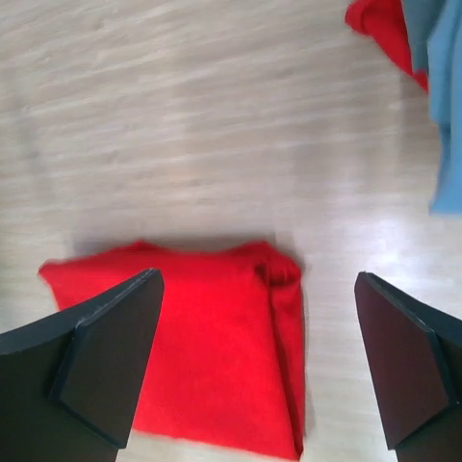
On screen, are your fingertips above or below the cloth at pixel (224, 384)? Above.
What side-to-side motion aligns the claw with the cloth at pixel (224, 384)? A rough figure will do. Left: 31 mm.
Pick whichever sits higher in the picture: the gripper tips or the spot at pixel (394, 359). The gripper tips.
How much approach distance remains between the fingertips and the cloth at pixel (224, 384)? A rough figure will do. Roughly 26 mm.
